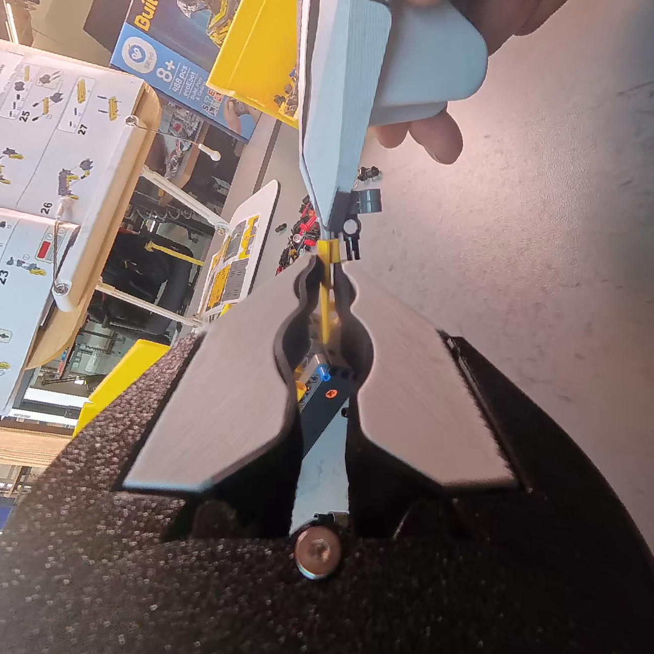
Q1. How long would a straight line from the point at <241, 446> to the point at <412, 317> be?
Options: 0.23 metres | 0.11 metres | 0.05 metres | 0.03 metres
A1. 0.05 metres

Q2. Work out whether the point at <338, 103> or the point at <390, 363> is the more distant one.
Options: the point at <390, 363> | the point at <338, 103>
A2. the point at <338, 103>

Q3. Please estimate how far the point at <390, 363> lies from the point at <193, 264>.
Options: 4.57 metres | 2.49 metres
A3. 2.49 metres

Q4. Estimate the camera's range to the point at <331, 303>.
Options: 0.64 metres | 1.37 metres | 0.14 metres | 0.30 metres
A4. 0.14 metres

